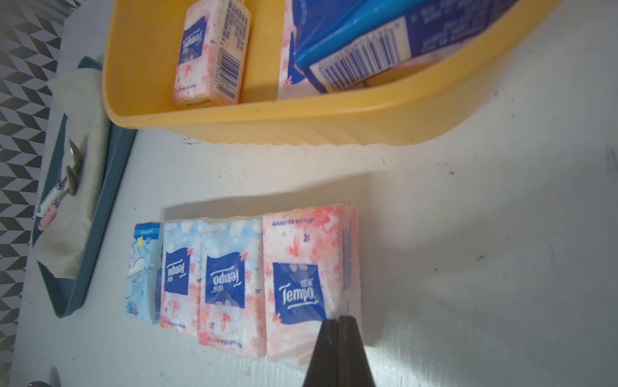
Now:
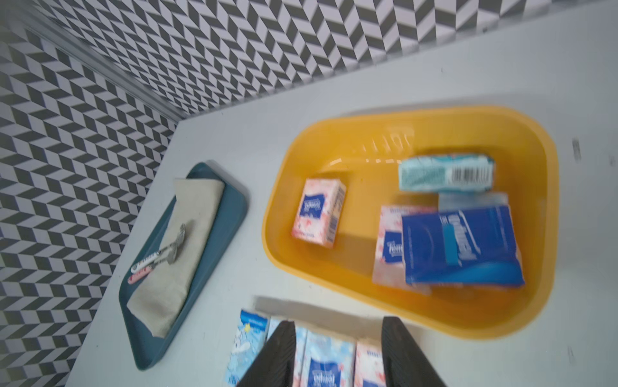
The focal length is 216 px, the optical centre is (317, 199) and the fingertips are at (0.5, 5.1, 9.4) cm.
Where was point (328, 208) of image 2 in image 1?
[211, 35]
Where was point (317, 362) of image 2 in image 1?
[215, 258]
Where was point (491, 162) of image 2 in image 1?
out of view
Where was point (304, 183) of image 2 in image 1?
[185, 17]
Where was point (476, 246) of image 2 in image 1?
out of view
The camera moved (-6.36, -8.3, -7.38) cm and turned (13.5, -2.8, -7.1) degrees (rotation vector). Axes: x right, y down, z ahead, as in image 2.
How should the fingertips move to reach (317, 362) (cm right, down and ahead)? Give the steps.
In image 1: (215, 258)
Lens distortion: small
Corrected for the turn = (215, 258) rotated by (-13.5, 2.8, 7.1) degrees = (209, 301)
Shift in x = 209 - 317 = -108 px
Pixels from centre = 209 - 317 = -108 px
Depth = (focal length · move right - pixels from centre · move ahead) / shift = (216 · (-6.36) - (-108) · (-7.38)) / (-108) = (-1373.76 - 797.04) / (-108) = -2170.8 / (-108) = 20.1 cm
Right of the camera ≈ -0.1 cm
Down from the camera ≈ 14.1 cm
From the fingertips = (right, down, depth) - fingertips = (-0.1, 14.1, 20.1) - (0.5, 5.1, 9.4) = (-0.6, 9.0, 10.7) cm
Between the fingers? no
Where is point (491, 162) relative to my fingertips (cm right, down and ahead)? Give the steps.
In image 1: out of view, so can't triangulate
Estimated depth ≈ 16.6 cm
Right of the camera ≈ 13.3 cm
Down from the camera ≈ -2.7 cm
From the fingertips = (right, down, depth) - fingertips = (13.3, -2.7, 16.6) - (0.5, 5.1, 9.4) = (12.8, -7.8, 7.2) cm
Between the fingers? no
